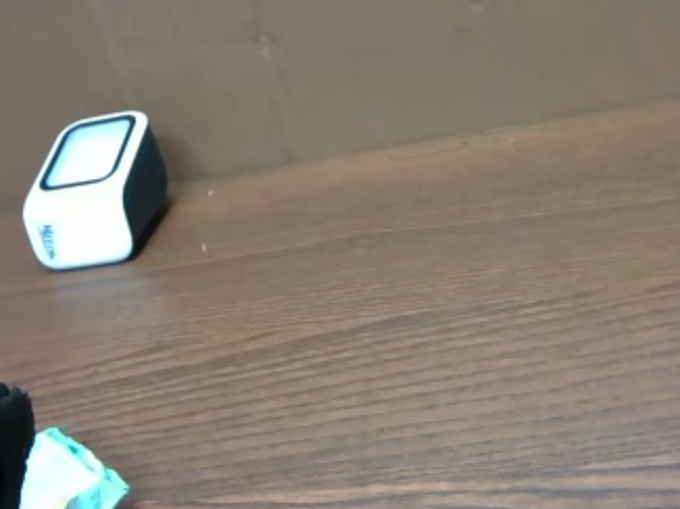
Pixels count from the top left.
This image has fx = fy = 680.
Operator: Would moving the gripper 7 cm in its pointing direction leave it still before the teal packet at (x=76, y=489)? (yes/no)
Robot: Yes.
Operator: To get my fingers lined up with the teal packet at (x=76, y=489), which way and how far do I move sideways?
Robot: Around 0.137 m left.
